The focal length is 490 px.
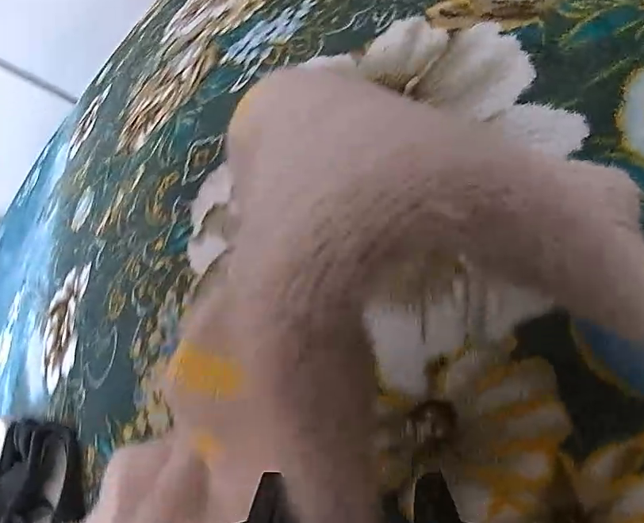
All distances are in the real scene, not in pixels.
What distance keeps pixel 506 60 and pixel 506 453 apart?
0.19 meters

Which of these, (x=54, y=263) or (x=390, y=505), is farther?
(x=54, y=263)

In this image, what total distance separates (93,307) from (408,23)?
0.40m

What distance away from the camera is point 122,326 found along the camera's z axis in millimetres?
407

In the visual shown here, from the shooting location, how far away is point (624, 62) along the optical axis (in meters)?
0.18

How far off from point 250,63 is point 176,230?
17.3 centimetres

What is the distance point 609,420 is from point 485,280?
7.6 centimetres

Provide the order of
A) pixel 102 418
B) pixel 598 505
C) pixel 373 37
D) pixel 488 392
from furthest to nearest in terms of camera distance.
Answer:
1. pixel 102 418
2. pixel 373 37
3. pixel 488 392
4. pixel 598 505

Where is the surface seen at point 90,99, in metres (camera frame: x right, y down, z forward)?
(-0.529, -0.398, 1.000)

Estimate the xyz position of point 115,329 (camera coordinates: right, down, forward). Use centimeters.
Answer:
(-19.0, 5.5, 41.6)

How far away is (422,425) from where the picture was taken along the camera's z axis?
0.18 meters

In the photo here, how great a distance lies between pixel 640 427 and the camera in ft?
0.41

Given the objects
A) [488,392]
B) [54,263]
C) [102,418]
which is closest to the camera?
[488,392]

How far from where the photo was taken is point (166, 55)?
670 mm

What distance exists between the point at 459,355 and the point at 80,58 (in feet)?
5.08

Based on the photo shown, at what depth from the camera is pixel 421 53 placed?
0.894 ft

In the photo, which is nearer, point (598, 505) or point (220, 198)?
point (598, 505)

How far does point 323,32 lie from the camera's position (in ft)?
1.20

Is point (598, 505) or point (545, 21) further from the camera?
point (545, 21)

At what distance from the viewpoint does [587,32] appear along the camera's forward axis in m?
0.20

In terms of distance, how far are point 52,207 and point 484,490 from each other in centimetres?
92.7

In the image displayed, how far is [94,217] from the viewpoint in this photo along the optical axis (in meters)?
0.59

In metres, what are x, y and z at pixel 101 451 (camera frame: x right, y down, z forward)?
(-0.191, 0.153, 0.362)
